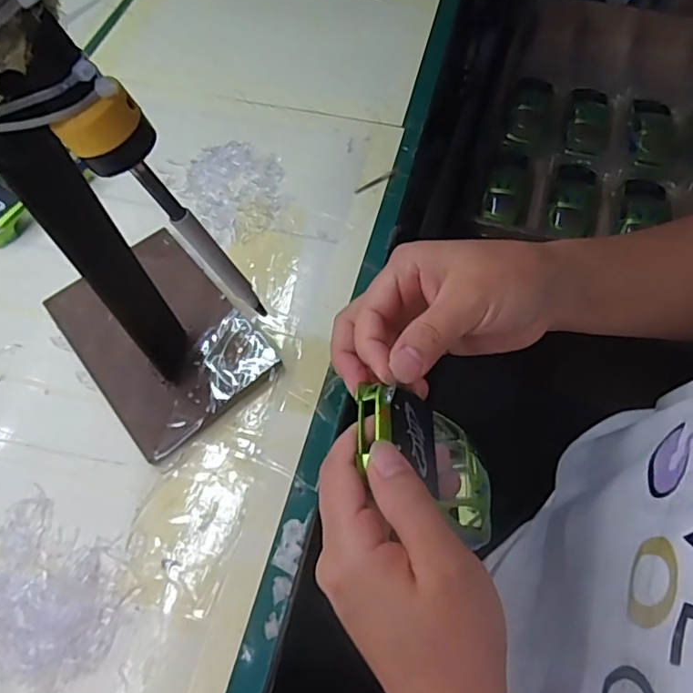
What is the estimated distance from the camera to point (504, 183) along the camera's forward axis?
2.091 ft

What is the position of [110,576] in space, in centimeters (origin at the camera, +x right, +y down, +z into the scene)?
(-12.9, 12.5, 31.6)

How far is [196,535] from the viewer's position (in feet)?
1.071

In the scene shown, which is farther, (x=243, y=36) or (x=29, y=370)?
(x=243, y=36)

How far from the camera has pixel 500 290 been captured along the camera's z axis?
247 millimetres

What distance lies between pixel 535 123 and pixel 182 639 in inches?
26.39

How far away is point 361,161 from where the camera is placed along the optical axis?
45.2cm

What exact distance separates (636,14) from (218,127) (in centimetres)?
64.5

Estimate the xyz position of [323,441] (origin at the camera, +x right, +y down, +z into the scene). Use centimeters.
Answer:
(-1.4, 5.8, 34.9)

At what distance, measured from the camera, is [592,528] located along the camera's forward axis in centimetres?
31.3

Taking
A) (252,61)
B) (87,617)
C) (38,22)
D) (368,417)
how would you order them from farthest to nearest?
(252,61) → (87,617) → (368,417) → (38,22)

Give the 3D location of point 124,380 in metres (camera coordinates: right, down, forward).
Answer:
(-0.144, 0.021, 0.363)

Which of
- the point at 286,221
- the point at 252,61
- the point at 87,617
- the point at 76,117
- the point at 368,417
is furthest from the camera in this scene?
the point at 252,61

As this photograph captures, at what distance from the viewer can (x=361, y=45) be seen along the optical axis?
51.5 cm

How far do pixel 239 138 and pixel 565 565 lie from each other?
1.312 ft

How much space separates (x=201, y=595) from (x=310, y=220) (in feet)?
0.863

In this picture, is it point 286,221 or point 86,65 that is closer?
point 86,65

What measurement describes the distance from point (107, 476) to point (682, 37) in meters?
0.919

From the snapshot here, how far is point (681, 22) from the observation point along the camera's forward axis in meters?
0.744

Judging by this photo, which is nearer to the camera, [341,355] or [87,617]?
[341,355]

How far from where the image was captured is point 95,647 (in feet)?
0.986

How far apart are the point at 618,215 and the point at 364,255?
14.52 inches

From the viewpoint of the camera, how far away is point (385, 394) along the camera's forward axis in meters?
0.246
